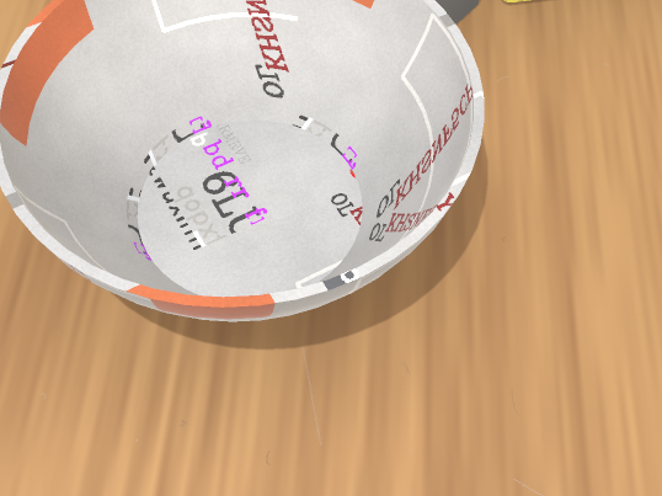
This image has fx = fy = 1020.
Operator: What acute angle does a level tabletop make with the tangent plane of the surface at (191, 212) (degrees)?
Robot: 0
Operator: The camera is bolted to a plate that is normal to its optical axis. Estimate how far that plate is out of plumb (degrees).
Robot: 57
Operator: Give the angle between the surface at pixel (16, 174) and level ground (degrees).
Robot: 74
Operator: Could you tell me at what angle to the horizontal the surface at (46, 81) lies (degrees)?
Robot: 68
